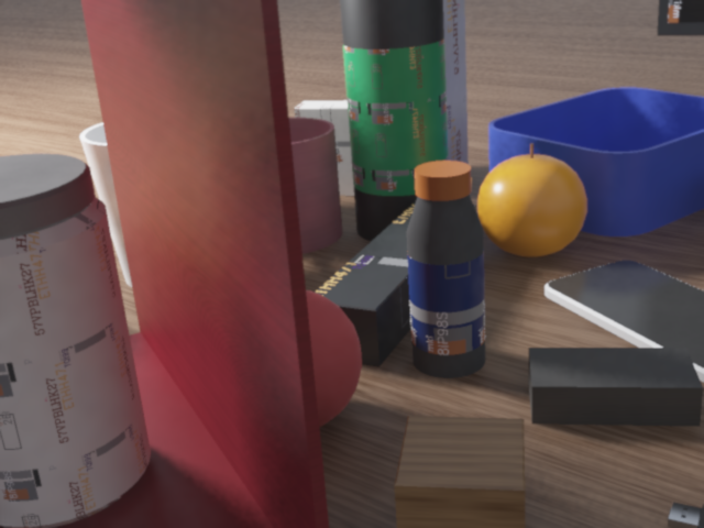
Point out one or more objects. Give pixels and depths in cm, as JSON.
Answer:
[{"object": "block", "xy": [614, 386], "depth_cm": 45.3}, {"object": "bottle", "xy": [446, 273], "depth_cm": 49.1}, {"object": "bin", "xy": [617, 177], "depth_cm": 67.7}, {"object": "cube", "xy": [461, 473], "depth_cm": 35.1}]

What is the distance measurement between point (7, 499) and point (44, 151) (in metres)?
0.74

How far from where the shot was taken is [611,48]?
1.41m

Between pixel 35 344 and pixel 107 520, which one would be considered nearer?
pixel 35 344

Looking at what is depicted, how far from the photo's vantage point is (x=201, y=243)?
0.40m

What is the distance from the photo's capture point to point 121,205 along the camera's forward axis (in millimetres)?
542

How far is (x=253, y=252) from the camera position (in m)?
0.33

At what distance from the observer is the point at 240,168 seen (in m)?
0.32

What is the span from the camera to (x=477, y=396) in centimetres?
49.5

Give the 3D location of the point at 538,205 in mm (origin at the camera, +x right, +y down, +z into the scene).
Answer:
(128, -40, 627)

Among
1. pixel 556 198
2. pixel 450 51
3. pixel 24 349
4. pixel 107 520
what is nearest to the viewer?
pixel 24 349

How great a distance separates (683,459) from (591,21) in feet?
4.53

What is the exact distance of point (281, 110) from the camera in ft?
0.93

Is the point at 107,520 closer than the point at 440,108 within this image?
Yes

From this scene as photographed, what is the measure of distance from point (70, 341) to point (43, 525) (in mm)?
87

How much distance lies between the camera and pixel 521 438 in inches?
14.55

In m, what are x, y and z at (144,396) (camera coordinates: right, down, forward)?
(-0.115, 0.074, 0.510)

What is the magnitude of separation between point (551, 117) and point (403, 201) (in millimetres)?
211
